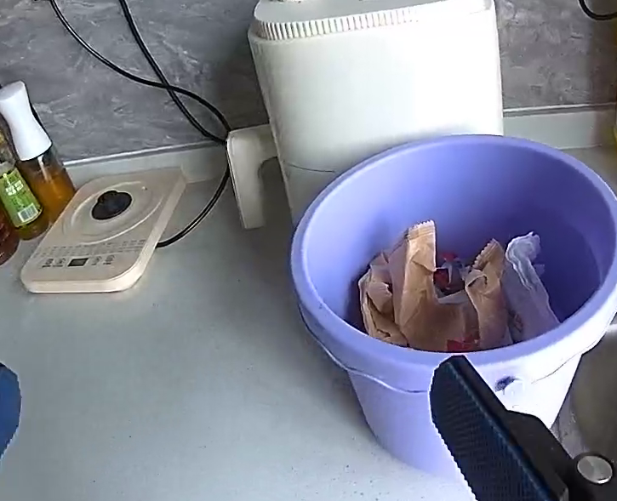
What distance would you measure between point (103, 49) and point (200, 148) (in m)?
0.186

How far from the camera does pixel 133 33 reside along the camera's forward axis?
1.894ft

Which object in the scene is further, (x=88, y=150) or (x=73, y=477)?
(x=88, y=150)

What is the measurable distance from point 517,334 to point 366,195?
137mm

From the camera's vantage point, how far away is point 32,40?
0.594 m

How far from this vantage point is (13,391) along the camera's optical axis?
95 millimetres

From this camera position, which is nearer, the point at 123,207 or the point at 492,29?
the point at 492,29

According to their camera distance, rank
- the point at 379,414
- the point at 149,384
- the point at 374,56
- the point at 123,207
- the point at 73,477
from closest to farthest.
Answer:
the point at 379,414 < the point at 374,56 < the point at 73,477 < the point at 149,384 < the point at 123,207

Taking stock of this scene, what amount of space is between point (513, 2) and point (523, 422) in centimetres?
55.9

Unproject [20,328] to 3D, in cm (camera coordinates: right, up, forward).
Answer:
(-32.4, -9.5, 52.9)

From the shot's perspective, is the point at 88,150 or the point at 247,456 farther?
the point at 88,150

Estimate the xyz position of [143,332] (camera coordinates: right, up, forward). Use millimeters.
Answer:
(-162, -83, 500)

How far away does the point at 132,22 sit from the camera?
56.8 cm

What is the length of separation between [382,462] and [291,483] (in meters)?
0.067

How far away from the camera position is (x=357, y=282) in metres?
0.370

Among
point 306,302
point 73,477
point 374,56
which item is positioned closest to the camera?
point 306,302

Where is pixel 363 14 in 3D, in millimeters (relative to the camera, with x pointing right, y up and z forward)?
(42, 158, 328)

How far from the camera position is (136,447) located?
39.6cm

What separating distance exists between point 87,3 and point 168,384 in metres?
0.466

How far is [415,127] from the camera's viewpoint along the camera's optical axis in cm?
37.5

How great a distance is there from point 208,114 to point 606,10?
51.9 cm

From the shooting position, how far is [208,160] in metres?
0.682

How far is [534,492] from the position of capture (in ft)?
0.232
